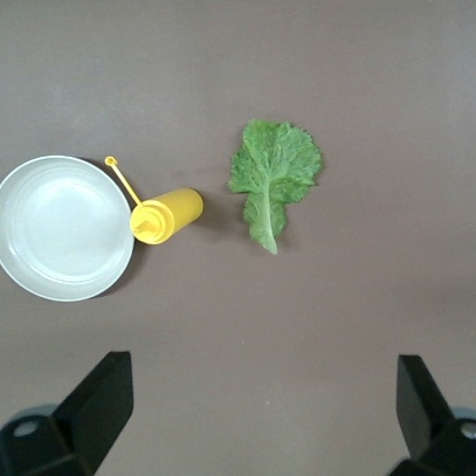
If the lettuce leaf were mistakenly moved to exactly where the yellow squeeze bottle located at (167, 216) is, would it shift to the right or left?
[A] right
[B] left
Answer: B
If x runs from the photo's left edge rightward, is the yellow squeeze bottle located at (167, 216)'s x minus the lettuce leaf's x negative?
[A] no
[B] yes
Answer: B
